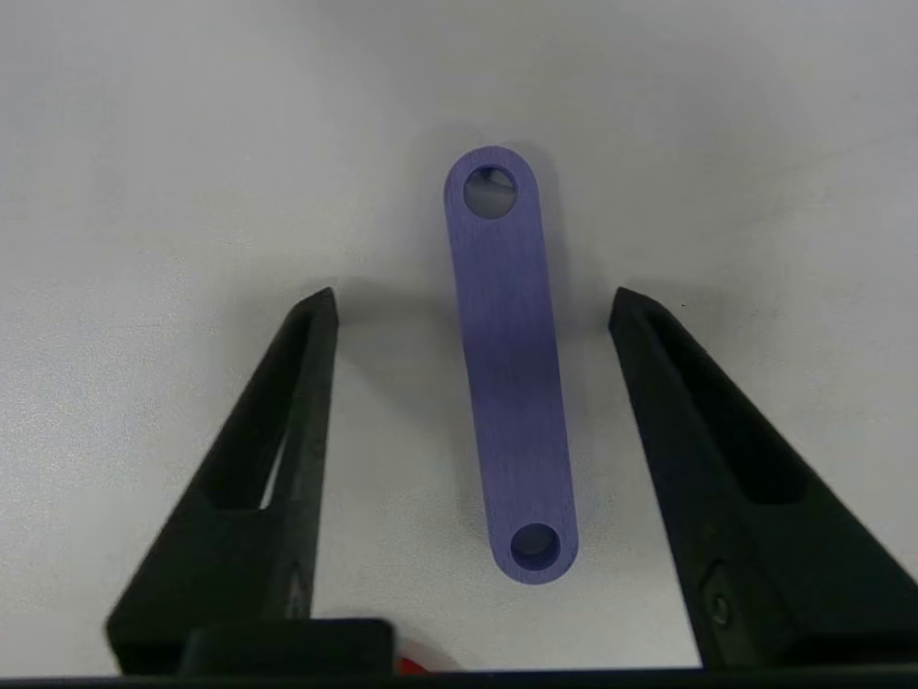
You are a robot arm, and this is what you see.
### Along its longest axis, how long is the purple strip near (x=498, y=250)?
87 millimeters

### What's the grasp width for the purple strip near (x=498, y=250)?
18 millimeters

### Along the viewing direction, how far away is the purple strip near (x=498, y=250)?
118 millimeters

